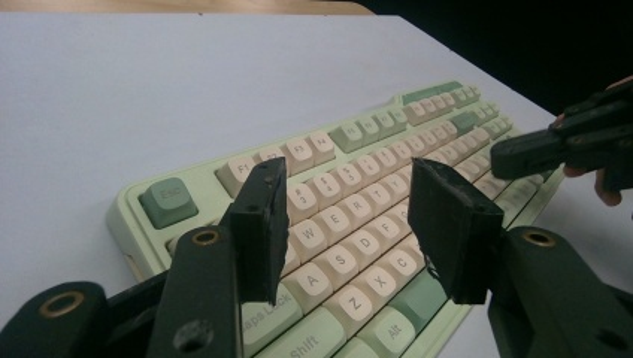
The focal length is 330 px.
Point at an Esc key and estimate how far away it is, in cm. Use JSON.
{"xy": [167, 202], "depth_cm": 13.8}
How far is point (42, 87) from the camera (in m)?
0.213
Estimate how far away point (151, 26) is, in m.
0.310
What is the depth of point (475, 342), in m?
0.180
